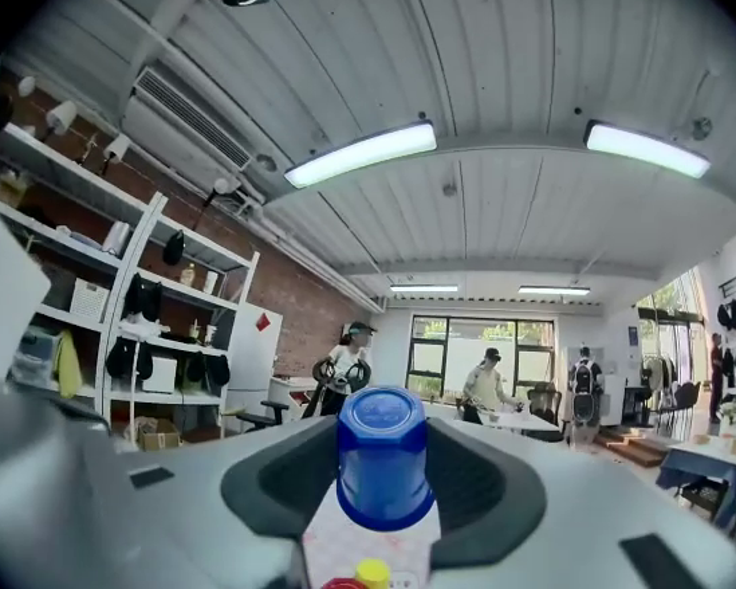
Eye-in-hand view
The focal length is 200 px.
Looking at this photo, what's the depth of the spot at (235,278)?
approximately 2242 millimeters
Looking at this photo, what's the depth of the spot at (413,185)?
approximately 1937 millimeters
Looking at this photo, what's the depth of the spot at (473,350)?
approximately 3909 millimeters
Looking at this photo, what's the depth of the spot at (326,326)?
approximately 3821 millimeters
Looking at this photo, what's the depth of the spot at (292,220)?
approximately 2744 millimeters
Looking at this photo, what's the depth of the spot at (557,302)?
approximately 3328 millimeters
